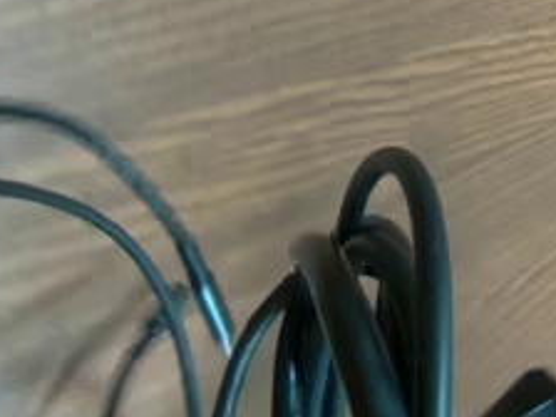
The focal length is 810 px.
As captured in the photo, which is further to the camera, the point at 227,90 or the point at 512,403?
the point at 227,90

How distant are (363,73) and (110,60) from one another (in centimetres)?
14.9

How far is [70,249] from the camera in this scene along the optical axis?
335mm

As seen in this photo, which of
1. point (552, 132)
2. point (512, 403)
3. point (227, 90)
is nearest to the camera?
point (512, 403)

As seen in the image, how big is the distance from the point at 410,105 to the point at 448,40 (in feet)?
0.179

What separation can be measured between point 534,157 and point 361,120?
0.584 feet

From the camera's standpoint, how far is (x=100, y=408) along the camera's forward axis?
13.61 inches

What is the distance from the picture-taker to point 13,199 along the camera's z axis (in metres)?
0.320

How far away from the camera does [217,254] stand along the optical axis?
0.380 meters

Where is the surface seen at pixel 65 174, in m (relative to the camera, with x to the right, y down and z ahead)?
(-0.081, -0.013, 0.332)

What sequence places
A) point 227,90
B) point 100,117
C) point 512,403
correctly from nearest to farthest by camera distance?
point 512,403
point 100,117
point 227,90

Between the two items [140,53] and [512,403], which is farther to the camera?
[140,53]

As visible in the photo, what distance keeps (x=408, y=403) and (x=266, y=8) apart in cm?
32.9

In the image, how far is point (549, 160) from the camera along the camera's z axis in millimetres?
564

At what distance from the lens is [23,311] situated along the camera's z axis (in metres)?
0.324

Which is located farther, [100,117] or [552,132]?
[552,132]

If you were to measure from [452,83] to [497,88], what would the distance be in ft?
0.157

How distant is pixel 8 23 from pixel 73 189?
67 millimetres

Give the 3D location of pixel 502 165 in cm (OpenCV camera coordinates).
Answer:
(15.1, -2.9, 52.7)

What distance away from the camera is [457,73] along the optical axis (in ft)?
1.610

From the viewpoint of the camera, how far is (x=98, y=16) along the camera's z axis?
1.109 feet

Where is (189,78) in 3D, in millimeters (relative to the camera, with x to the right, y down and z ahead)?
(-37, -58, 367)

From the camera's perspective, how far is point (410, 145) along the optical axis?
0.465 meters
